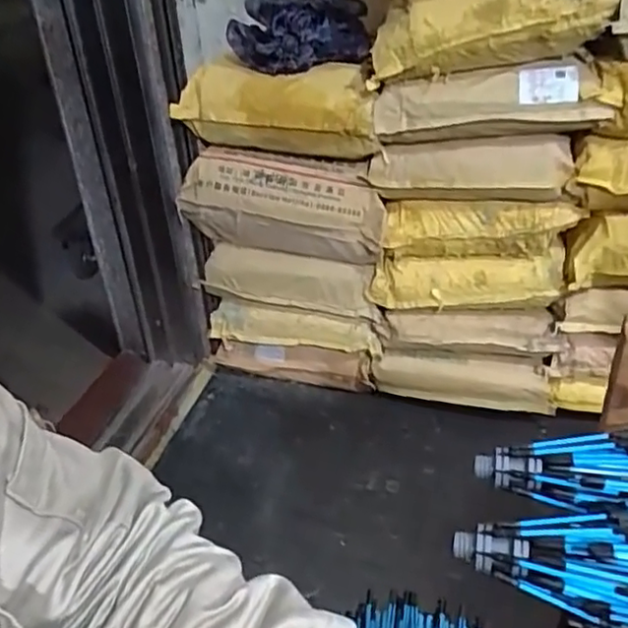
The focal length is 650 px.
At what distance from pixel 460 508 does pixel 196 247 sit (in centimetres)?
81.3

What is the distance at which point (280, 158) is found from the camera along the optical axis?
53.43 inches

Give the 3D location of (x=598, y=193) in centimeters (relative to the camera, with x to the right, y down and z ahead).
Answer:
(53.9, -22.8, 122.1)

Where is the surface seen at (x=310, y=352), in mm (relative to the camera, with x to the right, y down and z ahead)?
(-8, 93, 1541)

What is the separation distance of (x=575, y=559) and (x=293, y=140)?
43.05 inches

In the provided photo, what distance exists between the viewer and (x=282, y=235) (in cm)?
141.3

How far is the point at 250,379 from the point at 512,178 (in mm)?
792

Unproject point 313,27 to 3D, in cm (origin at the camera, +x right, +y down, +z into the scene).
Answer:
(-0.1, -58.0, 130.4)

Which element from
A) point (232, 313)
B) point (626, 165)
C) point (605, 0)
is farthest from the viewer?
point (232, 313)

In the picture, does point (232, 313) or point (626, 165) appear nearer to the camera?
point (626, 165)

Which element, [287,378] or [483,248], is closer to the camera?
[483,248]

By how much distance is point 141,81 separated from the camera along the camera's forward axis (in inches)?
51.06

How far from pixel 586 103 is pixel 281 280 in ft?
2.35

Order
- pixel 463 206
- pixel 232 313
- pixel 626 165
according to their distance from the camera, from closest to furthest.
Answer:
pixel 626 165 → pixel 463 206 → pixel 232 313

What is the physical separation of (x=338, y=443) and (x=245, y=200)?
0.58 meters

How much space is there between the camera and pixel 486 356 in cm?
144.1

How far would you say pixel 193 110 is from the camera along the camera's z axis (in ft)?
4.23

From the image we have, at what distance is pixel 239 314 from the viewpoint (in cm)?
152.5

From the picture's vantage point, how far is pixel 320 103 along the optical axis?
1.22m

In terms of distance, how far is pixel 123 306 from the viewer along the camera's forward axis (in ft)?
5.46

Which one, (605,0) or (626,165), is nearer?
(605,0)

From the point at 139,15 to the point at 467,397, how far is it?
3.458ft

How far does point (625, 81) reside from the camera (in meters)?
1.09
